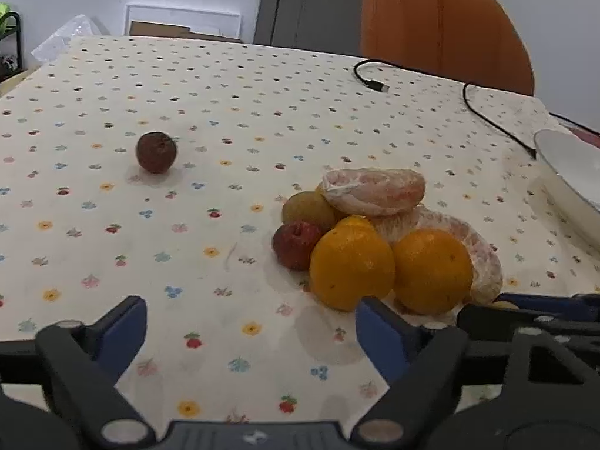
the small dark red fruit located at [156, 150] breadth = 25 millimeters.
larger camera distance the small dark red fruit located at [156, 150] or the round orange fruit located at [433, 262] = The small dark red fruit.
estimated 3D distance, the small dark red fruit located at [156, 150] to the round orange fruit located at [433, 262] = 169 millimeters.
